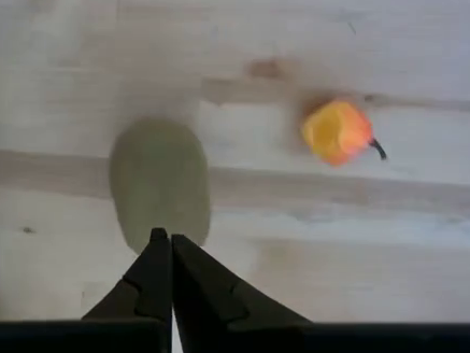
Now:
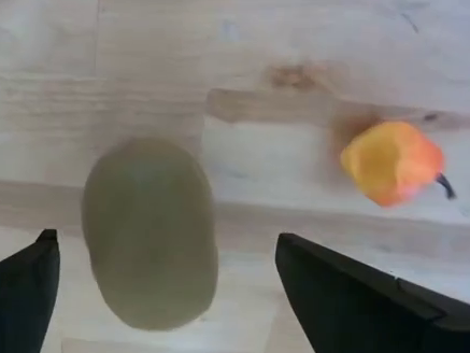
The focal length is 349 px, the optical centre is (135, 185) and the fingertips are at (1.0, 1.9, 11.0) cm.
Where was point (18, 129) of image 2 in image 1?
[53, 112]
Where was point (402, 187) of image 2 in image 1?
[344, 152]
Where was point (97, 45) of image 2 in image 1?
[116, 45]
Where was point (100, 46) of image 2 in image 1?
[119, 46]
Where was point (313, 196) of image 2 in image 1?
[280, 160]
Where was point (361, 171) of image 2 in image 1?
[315, 140]
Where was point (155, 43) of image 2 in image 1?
[161, 44]
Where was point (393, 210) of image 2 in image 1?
[340, 169]
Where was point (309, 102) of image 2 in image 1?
[278, 88]
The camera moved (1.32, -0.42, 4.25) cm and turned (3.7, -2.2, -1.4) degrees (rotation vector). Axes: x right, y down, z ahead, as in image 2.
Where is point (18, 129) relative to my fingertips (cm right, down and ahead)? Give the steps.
Match in image 1: (53, 112)
Lens distortion: small
Corrected for the turn = (53, 112) rotated by (-3.7, 2.2, 1.4) degrees = (69, 134)
Parallax in x = 69 − 18 = 51 px
Pixels from centre = 69 − 135 = -66 px
Depth = (focal length × move right − pixels from centre × move ahead) ÷ parallax = (349 × 1.32 − (-66) × 4.25) ÷ 51 = (460.68 − (-280.5)) ÷ 51 = 741.18 ÷ 51 = 14.5 cm
Right of the camera = (x − centre x) × depth ÷ focal length = (18 − 135) × 14.5 ÷ 349 = -4.9 cm
Down from the camera = (y − centre y) × depth ÷ focal length = (129 − 185) × 14.5 ÷ 349 = -2.3 cm
Offset = (right, down, depth) − fingertips = (-4.9, -2.3, 14.5) − (1.0, 1.9, 11.0) = (-5.9, -4.2, 3.5) cm
Between the fingers? no
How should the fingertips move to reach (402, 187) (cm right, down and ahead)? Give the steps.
Match in image 1: (344, 152)
Lens distortion: small
Corrected for the turn = (344, 152) rotated by (-3.7, 2.2, 1.4) degrees = (362, 179)
Parallax in x = 362 − 402 = -40 px
Pixels from centre = 362 − 135 = 227 px
Depth = (focal length × move right − pixels from centre × move ahead) ÷ parallax = (349 × 1.32 − 227 × 4.25) ÷ (-40) = (460.68 − 964.75) ÷ (-40) = -504.07 ÷ (-40) = 12.6 cm
Right of the camera ≈ 9.8 cm
Down from the camera ≈ 0.1 cm
Offset = (right, down, depth) − fingertips = (9.8, 0.1, 12.6) − (1.0, 1.9, 11.0) = (8.8, -1.8, 1.6) cm
Between the fingers? no
